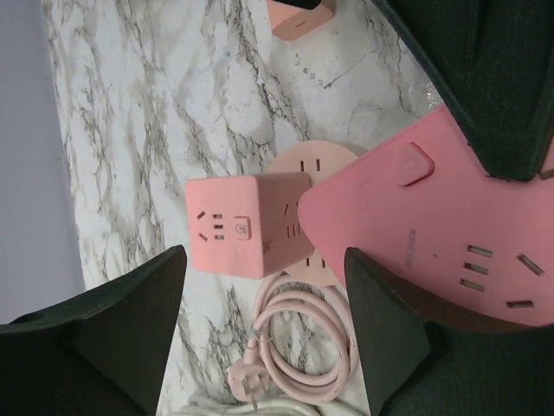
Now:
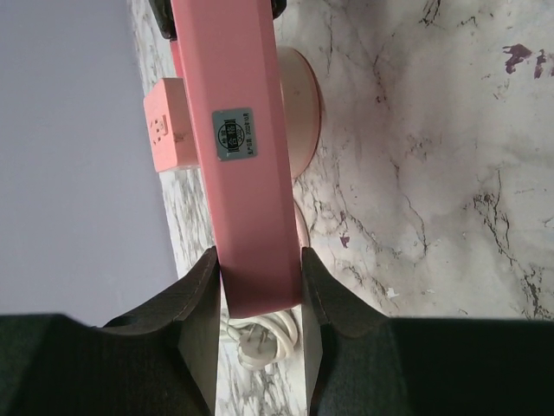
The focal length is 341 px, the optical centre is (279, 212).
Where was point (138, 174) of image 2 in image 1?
[43, 217]
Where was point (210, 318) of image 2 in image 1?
on the gripper
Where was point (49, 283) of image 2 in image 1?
out of view
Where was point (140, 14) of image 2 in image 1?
[70, 24]
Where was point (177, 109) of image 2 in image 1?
[266, 213]
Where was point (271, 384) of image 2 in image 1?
out of view
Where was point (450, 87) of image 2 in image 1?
out of view
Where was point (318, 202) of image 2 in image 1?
hidden
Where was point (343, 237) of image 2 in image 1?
hidden
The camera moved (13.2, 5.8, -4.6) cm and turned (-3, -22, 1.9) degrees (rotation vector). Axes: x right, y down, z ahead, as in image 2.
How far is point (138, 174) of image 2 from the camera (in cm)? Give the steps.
Match in image 1: (43, 217)
Lens distortion: small
Without the rotation = (43, 217) rotated by (3, 22, -1.9) degrees = (202, 204)
Disparity in x = 202 - 138 = 64 px
Pixels from centre = 202 - 279 = -77 px
Depth = (focal length * move right - pixels from centre * move ahead) / disparity = (341 * 13.2 - (-77) * (-4.6)) / 64 = (4501.2 - 354.2) / 64 = 4147 / 64 = 64.8 cm
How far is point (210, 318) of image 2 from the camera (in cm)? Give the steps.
Match in image 1: it moves with the camera, so can't triangulate
Depth ~ 10.7 cm
